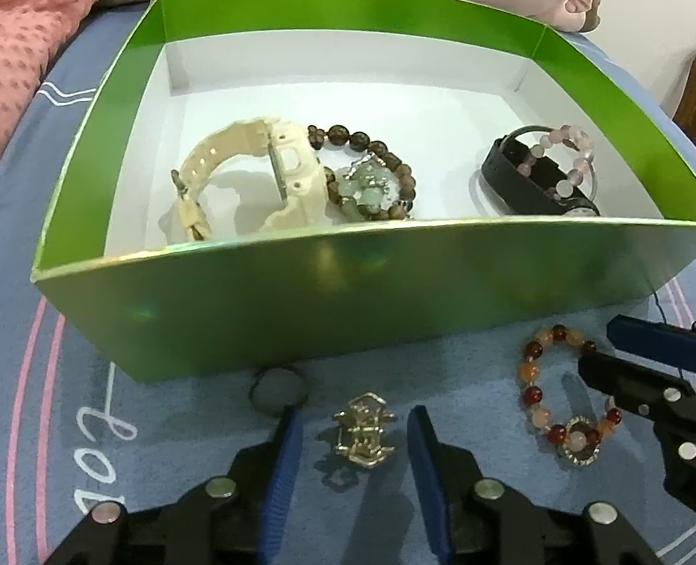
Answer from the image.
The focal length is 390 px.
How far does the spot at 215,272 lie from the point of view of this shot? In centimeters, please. About 7.9 centimeters
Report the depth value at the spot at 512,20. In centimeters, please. About 21.8 centimeters
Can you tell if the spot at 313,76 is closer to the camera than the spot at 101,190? No
